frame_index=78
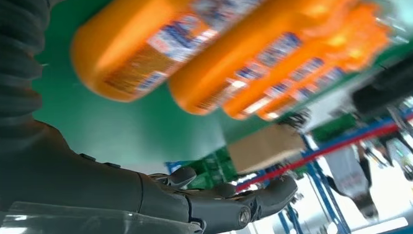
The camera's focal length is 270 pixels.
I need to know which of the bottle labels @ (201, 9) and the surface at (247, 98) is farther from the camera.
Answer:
The surface at (247, 98)
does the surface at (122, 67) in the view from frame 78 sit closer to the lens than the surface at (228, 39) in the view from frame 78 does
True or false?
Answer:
True
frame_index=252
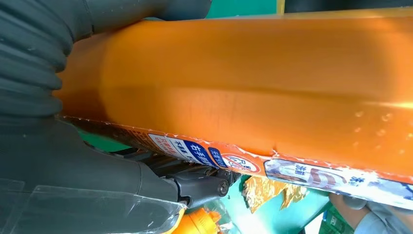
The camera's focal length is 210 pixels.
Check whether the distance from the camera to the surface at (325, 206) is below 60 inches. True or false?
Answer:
True
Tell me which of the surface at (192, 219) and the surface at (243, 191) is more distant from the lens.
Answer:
The surface at (243, 191)
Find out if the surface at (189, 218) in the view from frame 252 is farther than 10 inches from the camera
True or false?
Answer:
True
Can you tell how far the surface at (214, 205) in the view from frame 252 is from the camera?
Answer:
About 13.7 inches
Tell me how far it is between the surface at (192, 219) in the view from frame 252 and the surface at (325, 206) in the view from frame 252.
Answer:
About 24.4 inches
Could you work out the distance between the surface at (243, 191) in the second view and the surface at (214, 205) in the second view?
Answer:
About 3.6 inches
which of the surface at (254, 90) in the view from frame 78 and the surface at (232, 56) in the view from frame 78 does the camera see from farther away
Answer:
The surface at (254, 90) in the view from frame 78
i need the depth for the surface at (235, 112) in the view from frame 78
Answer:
About 18.6 inches
